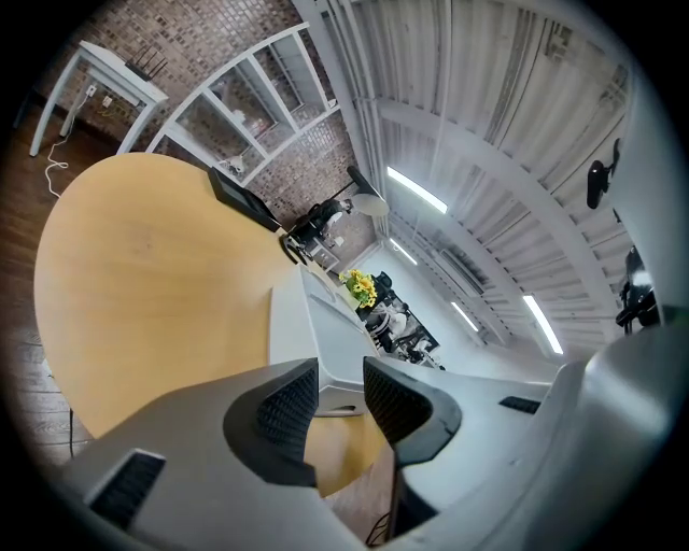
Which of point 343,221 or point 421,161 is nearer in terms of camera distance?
point 421,161

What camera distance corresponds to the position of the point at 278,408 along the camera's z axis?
0.198 feet

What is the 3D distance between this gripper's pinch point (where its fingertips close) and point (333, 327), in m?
0.149

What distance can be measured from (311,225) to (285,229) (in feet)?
2.537

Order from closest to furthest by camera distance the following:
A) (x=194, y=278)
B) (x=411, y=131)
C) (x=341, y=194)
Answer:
1. (x=194, y=278)
2. (x=411, y=131)
3. (x=341, y=194)

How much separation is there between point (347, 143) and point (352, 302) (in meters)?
3.066

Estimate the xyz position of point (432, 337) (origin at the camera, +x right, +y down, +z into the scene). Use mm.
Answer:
(2850, 2088, 4697)

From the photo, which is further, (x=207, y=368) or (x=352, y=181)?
(x=352, y=181)

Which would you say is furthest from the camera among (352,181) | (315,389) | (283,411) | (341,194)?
(341,194)

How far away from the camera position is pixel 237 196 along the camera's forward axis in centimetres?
56.8

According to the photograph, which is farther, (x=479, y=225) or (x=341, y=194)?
(x=341, y=194)

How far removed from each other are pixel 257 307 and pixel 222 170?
5.769 ft

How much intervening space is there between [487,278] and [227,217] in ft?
14.239

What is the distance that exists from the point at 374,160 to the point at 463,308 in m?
4.919

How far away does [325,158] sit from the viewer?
249.5cm

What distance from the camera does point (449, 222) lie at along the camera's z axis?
2.780 m

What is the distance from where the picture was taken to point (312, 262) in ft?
3.014

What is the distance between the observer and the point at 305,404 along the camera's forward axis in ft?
0.266

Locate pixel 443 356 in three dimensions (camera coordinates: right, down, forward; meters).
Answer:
(3.238, 2.751, 4.514)

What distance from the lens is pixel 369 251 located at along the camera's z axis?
17.461 ft

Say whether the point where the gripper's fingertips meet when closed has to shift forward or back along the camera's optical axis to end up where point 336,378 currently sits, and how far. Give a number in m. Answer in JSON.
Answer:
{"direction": "forward", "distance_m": 0.030}

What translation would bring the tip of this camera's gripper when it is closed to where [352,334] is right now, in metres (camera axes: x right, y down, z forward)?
(0.008, 0.064, 0.190)

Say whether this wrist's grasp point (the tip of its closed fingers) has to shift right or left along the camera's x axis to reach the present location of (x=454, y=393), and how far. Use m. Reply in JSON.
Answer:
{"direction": "right", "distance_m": 0.037}

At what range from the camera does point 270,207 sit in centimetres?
255.4

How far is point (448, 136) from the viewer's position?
1.379 metres

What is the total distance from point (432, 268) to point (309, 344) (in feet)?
17.685

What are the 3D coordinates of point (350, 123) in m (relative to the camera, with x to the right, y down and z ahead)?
(0.104, -2.478, 2.121)
